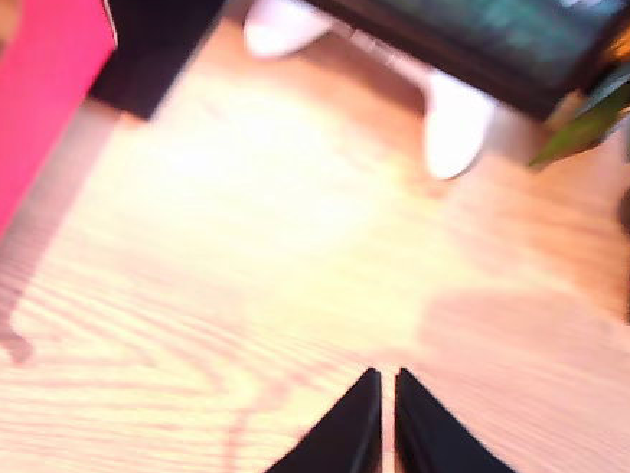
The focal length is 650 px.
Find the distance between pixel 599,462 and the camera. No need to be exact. 349 millimetres
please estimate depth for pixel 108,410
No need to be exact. 326 millimetres
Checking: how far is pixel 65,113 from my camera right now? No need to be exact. 351 millimetres
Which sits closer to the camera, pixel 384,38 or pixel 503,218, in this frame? pixel 384,38
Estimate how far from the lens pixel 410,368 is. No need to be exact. 352 millimetres
